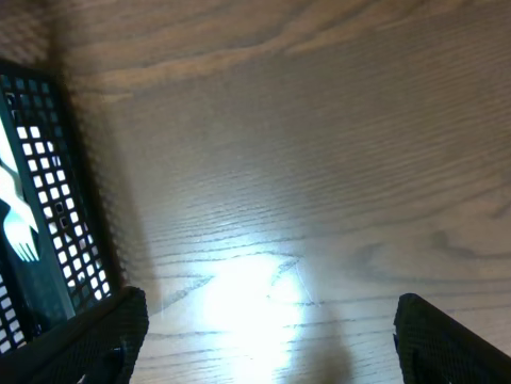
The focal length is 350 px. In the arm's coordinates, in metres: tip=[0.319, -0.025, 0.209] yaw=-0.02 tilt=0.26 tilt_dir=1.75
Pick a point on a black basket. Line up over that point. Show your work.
Black basket: at (2, 299)
Going straight down, the gripper lands at: (282, 186)
Gap right in the picture ≈ -0.266 m
Gap up in the picture ≈ -0.111 m
Picture right, in the arm's axes = (cos(yaw), sin(yaw)) = (cos(-0.02), sin(-0.02)) = (1.000, -0.020)
Picture up, in the arm's axes = (-sin(yaw), cos(yaw)) = (0.020, 1.000)
Move = gap right * picture right + gap up * picture up = -0.266 * (1.000, -0.020) + (-0.111) * (0.020, 1.000) = (-0.268, -0.106) m
New position = tip + move = (0.319, -0.025) + (-0.268, -0.106) = (0.051, -0.131) m
Length of the move = sqrt((-0.268)^2 + (-0.106)^2) = 0.288 m
Lined up before moving (within 0.02 m)? 0.288 >= 0.02, so no
